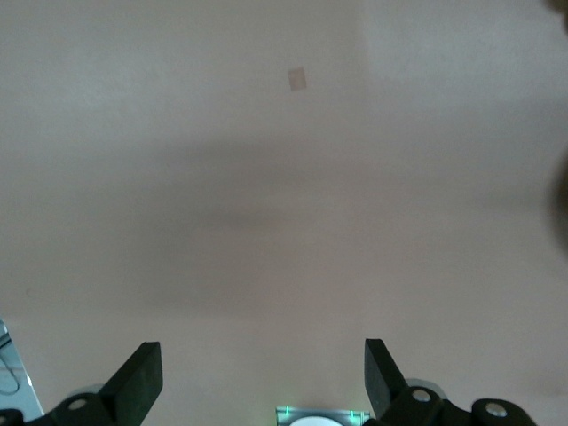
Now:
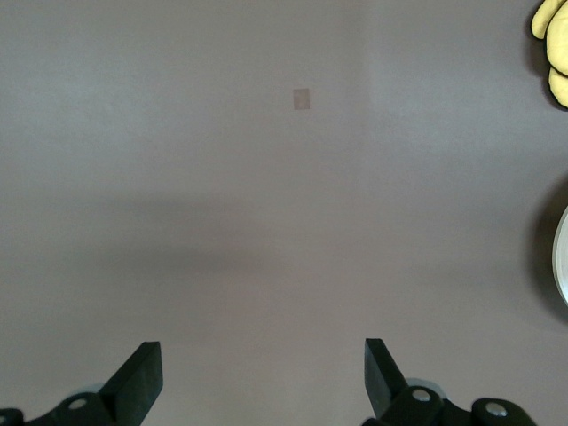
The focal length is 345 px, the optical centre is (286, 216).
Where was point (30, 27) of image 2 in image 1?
[34, 45]
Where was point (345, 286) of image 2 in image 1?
[361, 256]
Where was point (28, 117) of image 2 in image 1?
[51, 131]
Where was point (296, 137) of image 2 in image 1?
[297, 118]
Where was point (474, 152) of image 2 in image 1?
[485, 110]
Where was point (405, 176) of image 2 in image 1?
[412, 144]
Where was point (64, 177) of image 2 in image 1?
[92, 181]
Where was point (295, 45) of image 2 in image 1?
[283, 23]
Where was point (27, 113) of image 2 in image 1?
[49, 127]
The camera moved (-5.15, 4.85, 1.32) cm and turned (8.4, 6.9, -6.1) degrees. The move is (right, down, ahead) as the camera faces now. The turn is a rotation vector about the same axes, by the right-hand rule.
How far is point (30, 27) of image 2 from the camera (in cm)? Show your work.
Match in image 1: (34, 45)
Lens distortion: small
Corrected for the turn = (34, 45) rotated by (-8.4, -6.9, 6.1) degrees = (3, 63)
Parallax in y = 63 - 27 = 36 px
Pixels from centre = 63 - 216 = -153 px
Depth = (focal length * move down - pixels from centre * move ahead) / parallax = (345 * 4.85 - (-153) * 1.32) / 36 = (1673.25 - (-201.96)) / 36 = 1875.21 / 36 = 52.1 cm
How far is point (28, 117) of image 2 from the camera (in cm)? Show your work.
Match in image 1: (51, 131)
Lens distortion: small
Corrected for the turn = (51, 131) rotated by (-8.4, -6.9, 6.1) degrees = (2, 150)
Parallax in y = 150 - 117 = 33 px
Pixels from centre = 150 - 216 = -66 px
Depth = (focal length * move down - pixels from centre * move ahead) / parallax = (345 * 4.85 - (-66) * 1.32) / 33 = (1673.25 - (-87.12)) / 33 = 1760.37 / 33 = 53.3 cm
